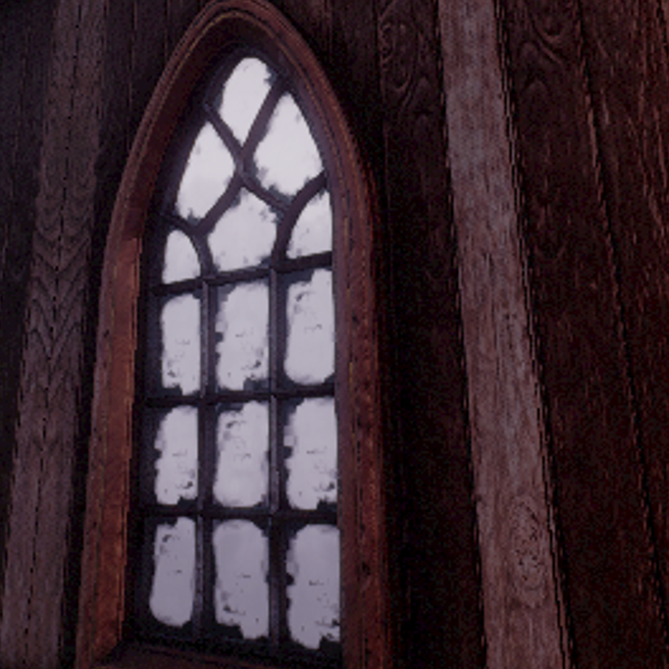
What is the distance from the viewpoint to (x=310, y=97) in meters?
2.38

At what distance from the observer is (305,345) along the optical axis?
230 inches

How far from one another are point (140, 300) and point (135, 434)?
1.45 ft

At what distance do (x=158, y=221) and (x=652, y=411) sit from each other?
1.80m

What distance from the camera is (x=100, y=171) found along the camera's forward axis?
316cm

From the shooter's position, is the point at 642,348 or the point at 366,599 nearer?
the point at 642,348

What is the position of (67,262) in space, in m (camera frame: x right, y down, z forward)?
(-1.05, -0.31, 3.23)

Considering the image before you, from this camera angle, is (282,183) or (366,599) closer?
(366,599)

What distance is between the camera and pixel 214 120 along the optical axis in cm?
277

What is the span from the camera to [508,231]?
203 cm

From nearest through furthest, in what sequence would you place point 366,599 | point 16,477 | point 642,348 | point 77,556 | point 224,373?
point 642,348, point 366,599, point 77,556, point 16,477, point 224,373

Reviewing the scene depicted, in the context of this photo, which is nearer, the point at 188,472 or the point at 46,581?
the point at 46,581

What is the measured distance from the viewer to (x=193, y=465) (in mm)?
4990

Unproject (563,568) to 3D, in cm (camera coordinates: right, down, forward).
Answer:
(50, 49, 192)

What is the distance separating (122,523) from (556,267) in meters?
1.64

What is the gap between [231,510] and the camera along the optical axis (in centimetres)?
257

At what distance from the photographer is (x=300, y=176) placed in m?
6.02

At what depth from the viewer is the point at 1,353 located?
3.45 meters

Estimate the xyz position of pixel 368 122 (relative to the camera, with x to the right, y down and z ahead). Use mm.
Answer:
(100, -634, 2333)

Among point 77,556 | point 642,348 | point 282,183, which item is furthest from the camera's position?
point 282,183

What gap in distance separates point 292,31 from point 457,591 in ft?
5.37

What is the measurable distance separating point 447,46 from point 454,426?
1025 millimetres

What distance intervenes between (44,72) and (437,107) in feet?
7.03
